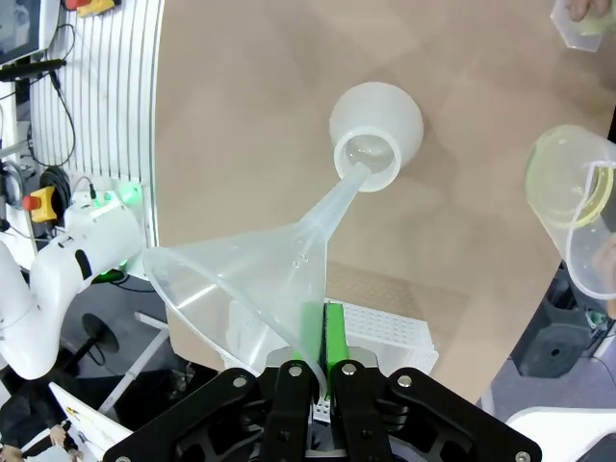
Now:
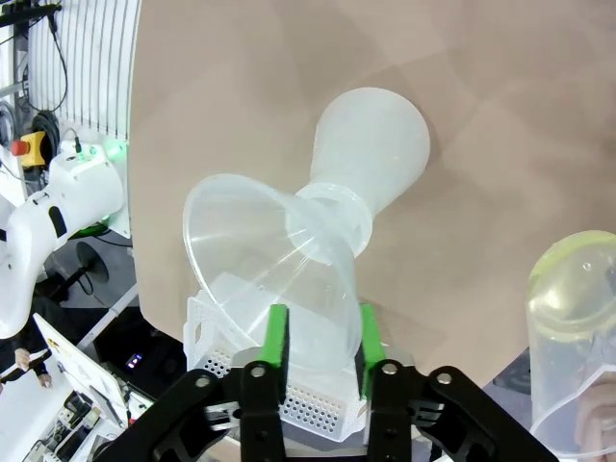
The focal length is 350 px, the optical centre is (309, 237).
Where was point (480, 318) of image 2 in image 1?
[497, 272]
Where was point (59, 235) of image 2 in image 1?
[84, 277]
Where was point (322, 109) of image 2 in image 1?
[330, 109]
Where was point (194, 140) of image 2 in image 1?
[219, 156]
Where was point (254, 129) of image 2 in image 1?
[273, 136]
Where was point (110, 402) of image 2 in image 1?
out of view
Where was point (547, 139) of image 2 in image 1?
[513, 98]
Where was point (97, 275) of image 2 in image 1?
[107, 346]
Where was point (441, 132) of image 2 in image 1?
[429, 110]
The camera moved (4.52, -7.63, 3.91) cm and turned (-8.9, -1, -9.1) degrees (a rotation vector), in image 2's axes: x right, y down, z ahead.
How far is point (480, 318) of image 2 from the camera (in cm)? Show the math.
Match in image 1: (497, 272)
Lens distortion: too large to triangulate
Depth ~ 38.0 cm
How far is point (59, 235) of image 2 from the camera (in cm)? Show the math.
Match in image 1: (84, 277)
Lens distortion: too large to triangulate
Depth ~ 51.5 cm
